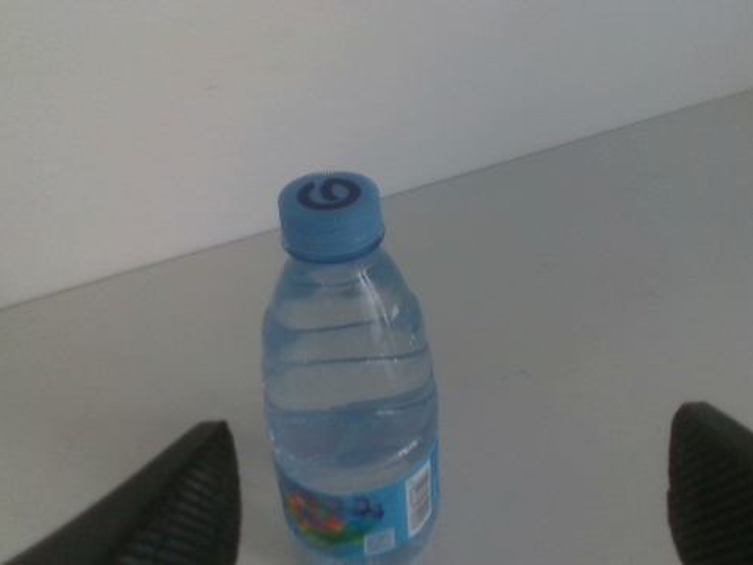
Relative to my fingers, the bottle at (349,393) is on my left.
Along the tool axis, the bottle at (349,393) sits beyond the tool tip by 3.9 inches.
